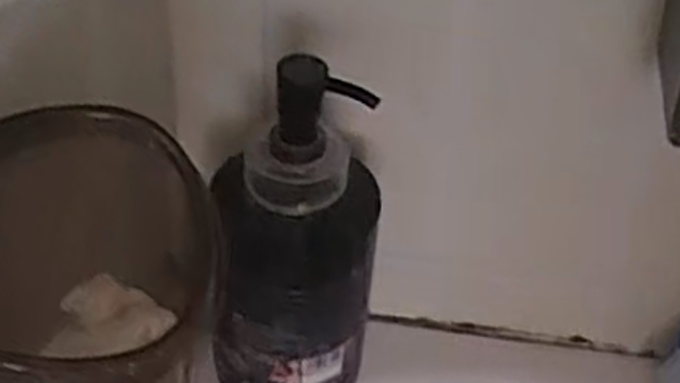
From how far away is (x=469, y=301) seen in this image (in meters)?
0.56

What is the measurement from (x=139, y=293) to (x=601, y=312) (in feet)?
0.99

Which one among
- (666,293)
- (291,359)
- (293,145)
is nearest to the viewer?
(293,145)

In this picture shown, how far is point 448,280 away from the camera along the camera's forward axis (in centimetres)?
55.5

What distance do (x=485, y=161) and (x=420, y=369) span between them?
0.406 feet

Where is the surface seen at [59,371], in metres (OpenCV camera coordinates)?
(-0.065, 0.042, 0.236)

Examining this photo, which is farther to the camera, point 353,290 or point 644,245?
point 644,245

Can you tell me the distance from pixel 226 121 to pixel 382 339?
15.2cm

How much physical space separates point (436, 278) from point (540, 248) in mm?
63

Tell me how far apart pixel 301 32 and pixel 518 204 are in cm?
14.5

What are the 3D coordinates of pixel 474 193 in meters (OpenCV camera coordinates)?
(0.071, 0.001, 0.518)

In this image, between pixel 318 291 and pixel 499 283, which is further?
pixel 499 283

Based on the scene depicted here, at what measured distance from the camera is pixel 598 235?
516 mm

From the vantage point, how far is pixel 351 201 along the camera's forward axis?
454 millimetres

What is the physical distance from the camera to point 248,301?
45.7 cm

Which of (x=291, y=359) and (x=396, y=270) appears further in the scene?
(x=396, y=270)

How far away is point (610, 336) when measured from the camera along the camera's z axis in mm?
555

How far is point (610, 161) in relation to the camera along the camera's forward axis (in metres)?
0.49

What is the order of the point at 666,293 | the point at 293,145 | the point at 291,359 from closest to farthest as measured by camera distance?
the point at 293,145
the point at 291,359
the point at 666,293

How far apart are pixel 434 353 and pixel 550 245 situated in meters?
0.09

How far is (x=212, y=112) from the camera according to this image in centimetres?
51.7

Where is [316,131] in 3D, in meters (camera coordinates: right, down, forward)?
(-0.010, -0.026, 0.434)

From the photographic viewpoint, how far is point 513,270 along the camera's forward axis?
0.54 metres
